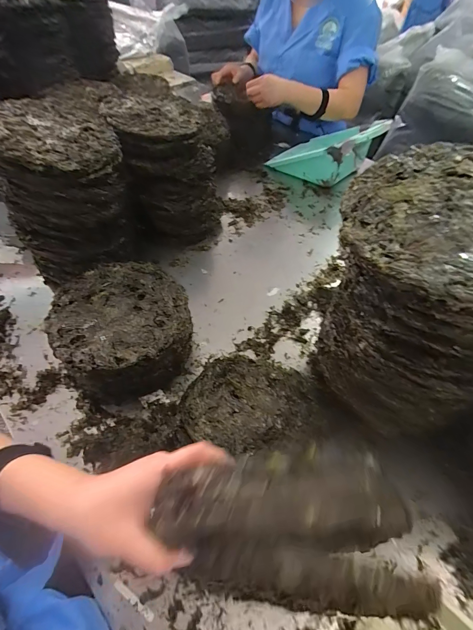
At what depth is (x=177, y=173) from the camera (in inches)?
25.85

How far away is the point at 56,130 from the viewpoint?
20.59 inches

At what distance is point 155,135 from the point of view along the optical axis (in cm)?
58.8

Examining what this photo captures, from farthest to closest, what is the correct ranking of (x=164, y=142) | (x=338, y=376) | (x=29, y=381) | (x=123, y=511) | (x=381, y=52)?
(x=381, y=52) → (x=164, y=142) → (x=29, y=381) → (x=338, y=376) → (x=123, y=511)

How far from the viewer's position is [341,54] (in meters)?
0.949

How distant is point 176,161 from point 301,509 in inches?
25.13

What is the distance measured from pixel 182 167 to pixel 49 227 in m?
0.281

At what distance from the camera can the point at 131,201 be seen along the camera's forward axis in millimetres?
640

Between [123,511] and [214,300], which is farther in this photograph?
[214,300]

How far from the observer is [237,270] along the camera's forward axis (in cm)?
71.5

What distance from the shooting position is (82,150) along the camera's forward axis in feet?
1.681

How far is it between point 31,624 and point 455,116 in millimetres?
1783

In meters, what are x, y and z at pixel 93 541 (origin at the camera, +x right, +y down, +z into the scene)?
(-0.104, 0.165, 0.231)

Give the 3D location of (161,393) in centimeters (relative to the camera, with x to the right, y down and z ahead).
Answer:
(-12.4, 13.1, 52.9)

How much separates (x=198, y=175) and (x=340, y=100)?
62.9cm

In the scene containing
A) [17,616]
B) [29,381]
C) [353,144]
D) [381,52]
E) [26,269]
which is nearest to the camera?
[17,616]

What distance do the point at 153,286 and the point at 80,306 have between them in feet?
0.370

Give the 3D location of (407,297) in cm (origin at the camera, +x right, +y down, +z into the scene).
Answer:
(13.5, -1.4, 25.1)

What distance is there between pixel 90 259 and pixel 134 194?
158 millimetres

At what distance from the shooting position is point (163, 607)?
1.212 ft

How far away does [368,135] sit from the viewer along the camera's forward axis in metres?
0.807

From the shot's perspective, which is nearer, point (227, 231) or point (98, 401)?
point (98, 401)

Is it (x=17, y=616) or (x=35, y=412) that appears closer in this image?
(x=17, y=616)
